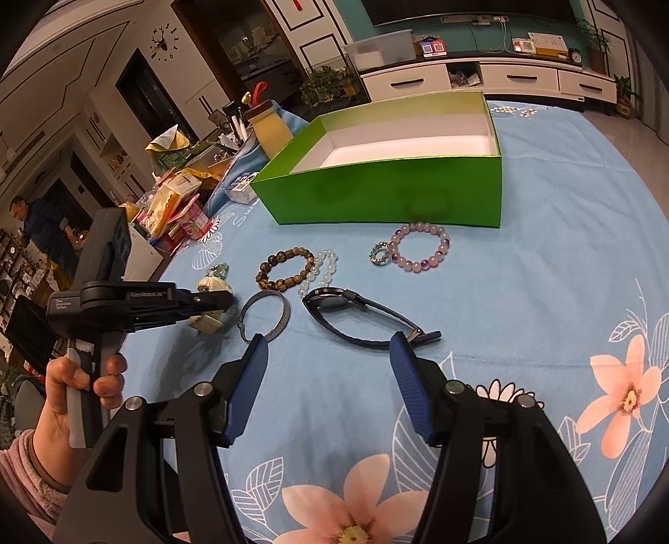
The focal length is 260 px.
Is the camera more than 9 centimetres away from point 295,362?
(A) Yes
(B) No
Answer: (A) Yes
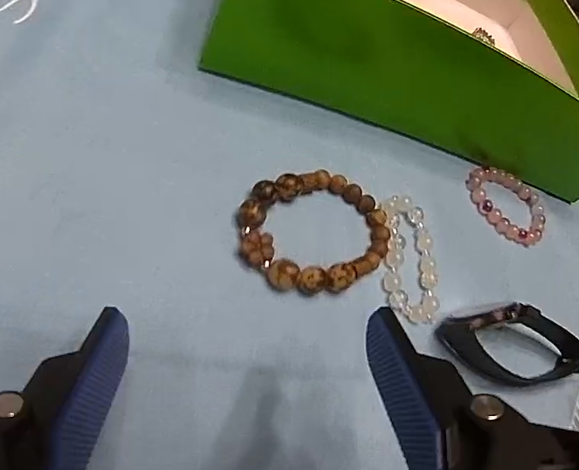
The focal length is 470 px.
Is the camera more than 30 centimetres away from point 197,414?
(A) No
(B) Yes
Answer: (A) No
